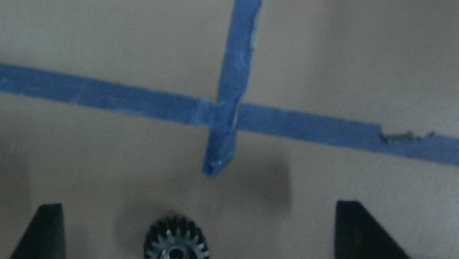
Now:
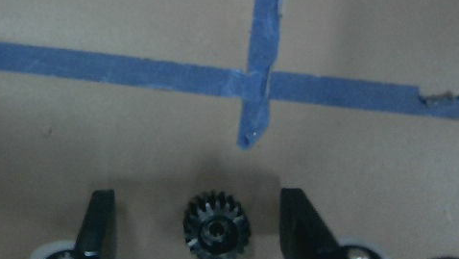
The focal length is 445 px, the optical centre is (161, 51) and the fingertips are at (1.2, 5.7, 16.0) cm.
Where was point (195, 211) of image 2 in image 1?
[156, 236]
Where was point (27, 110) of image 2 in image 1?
out of view
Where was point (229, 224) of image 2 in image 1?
[188, 251]
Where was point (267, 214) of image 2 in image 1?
[227, 243]
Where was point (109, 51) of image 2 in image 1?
[80, 73]
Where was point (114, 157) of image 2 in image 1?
[80, 179]
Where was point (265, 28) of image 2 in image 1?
[237, 60]
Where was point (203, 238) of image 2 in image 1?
out of view
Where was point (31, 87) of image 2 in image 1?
out of view
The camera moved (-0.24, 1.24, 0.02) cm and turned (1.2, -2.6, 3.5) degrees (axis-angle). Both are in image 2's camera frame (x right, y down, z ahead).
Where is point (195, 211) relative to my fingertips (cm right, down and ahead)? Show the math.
Match in image 1: (156, 236)
Lens distortion: small
Without the rotation = (156, 236) rotated by (-1.2, 2.6, -3.5) degrees = (188, 247)
Shift in y = 247 - 211 = 36 px
Pixels from centre = 247 - 51 = 196 px
Depth = (focal length * move down - pixels from centre * move ahead) / shift = (445 * 1.24 - 196 * 0.02) / 36 = (551.8 - 3.92) / 36 = 547.88 / 36 = 15.2 cm
Right of the camera = (x - centre x) * depth / focal length = (195 - 161) * 15.2 / 445 = 1.2 cm
Down from the camera = (y - centre y) * depth / focal length = (211 - 51) * 15.2 / 445 = 5.5 cm
From the fingertips = (right, down, depth) - fingertips = (1.2, 5.5, 15.2) - (1.2, 5.7, 16.0) = (0.0, -0.2, -0.8) cm
Is that point where the fingertips would close? yes
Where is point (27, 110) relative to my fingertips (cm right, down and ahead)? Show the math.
Match in image 1: out of view, so can't triangulate
Depth ≈ 15.7 cm
Right of the camera = (x - centre x) * depth / focal length = (27 - 161) * 15.7 / 445 = -4.7 cm
Down from the camera = (y - centre y) * depth / focal length = (110 - 51) * 15.7 / 445 = 2.1 cm
From the fingertips = (right, down, depth) - fingertips = (-4.7, 2.1, 15.7) - (1.2, 5.7, 16.0) = (-5.9, -3.6, -0.3) cm
Is that point where the fingertips would close? no
